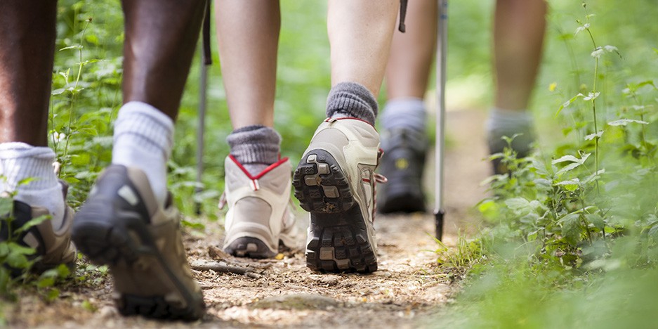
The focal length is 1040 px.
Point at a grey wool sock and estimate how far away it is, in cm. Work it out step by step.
Pixel: (255, 147)
Endpoints: (226, 140), (279, 151)
Size in pixels = sqrt((279 - 226)^2 + (151 - 140)^2) = 54 px
Actual size: about 9.0 cm
Depth = focal length * actual size / size in pixels = 1040 * 9.0 / 54 = 173.3 cm
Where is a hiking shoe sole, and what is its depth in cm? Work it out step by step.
Pixel: (137, 256)
Endpoints: (90, 197), (186, 319)
Size in pixels = sqrt((186 - 90)^2 + (319 - 197)^2) = 155 px
Actual size: about 17.9 cm
Depth = focal length * actual size / size in pixels = 1040 * 17.9 / 155 = 120.1 cm
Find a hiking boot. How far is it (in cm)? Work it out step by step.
Pixel: (340, 195)
Endpoints: (340, 271), (341, 117)
Size in pixels = sqrt((341 - 340)^2 + (271 - 117)^2) = 154 px
Actual size: about 22.7 cm
Depth = focal length * actual size / size in pixels = 1040 * 22.7 / 154 = 153.3 cm
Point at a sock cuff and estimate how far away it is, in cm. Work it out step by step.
Pixel: (145, 127)
Endpoints: (119, 113), (173, 142)
Size in pixels = sqrt((173 - 119)^2 + (142 - 113)^2) = 61 px
Actual size: about 7.3 cm
Depth = focal length * actual size / size in pixels = 1040 * 7.3 / 61 = 124.5 cm
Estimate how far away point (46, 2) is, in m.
1.371
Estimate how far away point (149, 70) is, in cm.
124.0
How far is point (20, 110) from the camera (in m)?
1.347
